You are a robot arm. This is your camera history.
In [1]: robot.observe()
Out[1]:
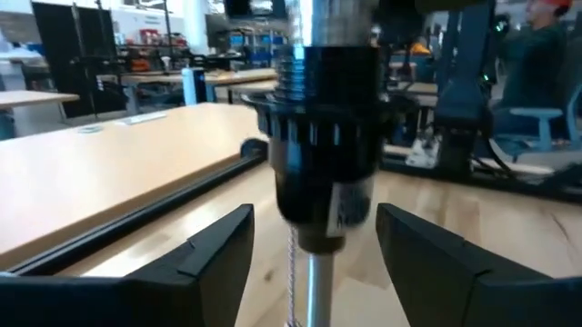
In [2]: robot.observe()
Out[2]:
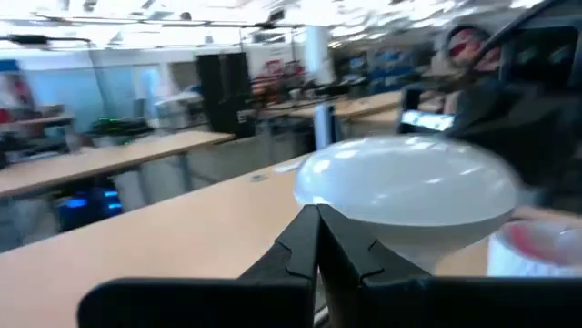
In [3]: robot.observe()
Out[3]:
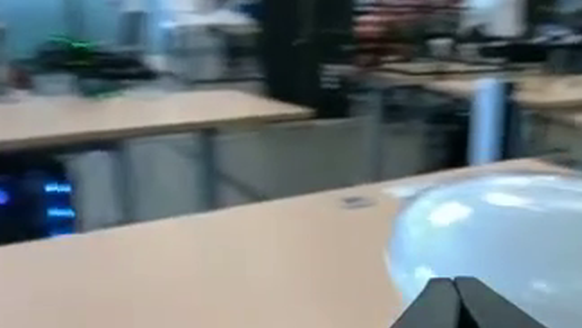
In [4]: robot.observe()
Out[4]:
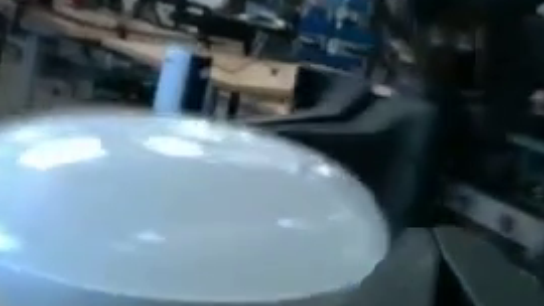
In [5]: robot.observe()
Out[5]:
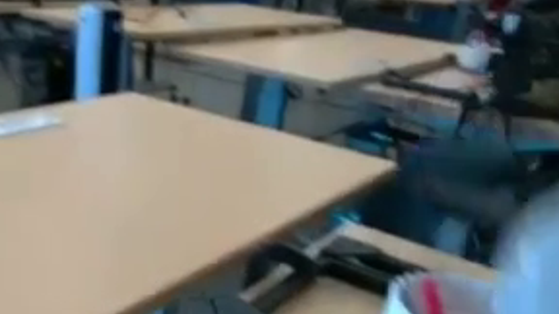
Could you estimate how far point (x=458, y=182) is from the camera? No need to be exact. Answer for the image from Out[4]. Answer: 0.21 m or so.
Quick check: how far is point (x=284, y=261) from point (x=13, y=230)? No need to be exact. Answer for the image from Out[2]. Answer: 3.14 m
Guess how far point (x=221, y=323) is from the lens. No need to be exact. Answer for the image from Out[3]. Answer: It's about 0.76 m away.
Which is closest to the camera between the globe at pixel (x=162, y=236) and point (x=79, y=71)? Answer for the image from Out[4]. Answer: The globe at pixel (x=162, y=236) is closer to the camera.
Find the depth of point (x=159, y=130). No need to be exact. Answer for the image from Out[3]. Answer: About 2.22 m.
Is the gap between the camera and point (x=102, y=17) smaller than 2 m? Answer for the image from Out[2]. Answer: no
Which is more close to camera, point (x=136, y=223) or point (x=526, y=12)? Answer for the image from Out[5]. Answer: Looks like point (x=136, y=223).
